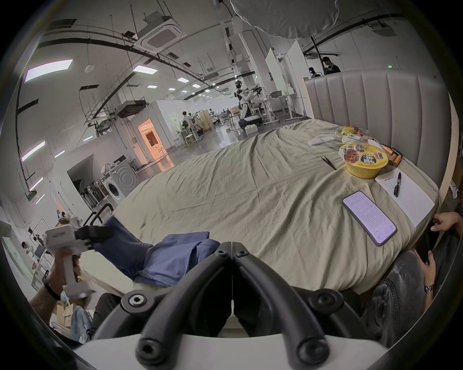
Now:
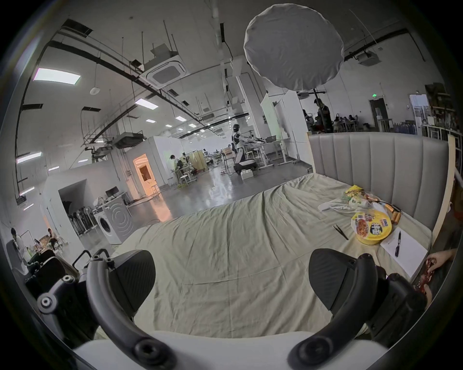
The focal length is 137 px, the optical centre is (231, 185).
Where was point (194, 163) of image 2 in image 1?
[200, 122]
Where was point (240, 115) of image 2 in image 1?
[246, 74]
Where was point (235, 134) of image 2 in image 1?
[237, 90]
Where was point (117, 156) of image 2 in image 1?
[121, 126]
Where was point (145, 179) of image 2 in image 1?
[152, 144]
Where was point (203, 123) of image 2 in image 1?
[207, 83]
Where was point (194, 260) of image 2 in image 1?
[181, 192]
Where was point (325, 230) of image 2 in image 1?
[311, 160]
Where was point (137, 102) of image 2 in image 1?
[135, 69]
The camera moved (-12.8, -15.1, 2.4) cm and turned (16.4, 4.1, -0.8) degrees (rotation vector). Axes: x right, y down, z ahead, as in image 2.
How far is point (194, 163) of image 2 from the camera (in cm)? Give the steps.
Same point in image 1: (200, 122)
Lens distortion: too large to triangulate
Estimated depth ≈ 711.2 cm
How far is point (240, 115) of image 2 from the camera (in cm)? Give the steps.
Same point in image 1: (246, 74)
Lens distortion: too large to triangulate
Estimated depth ≈ 681.7 cm
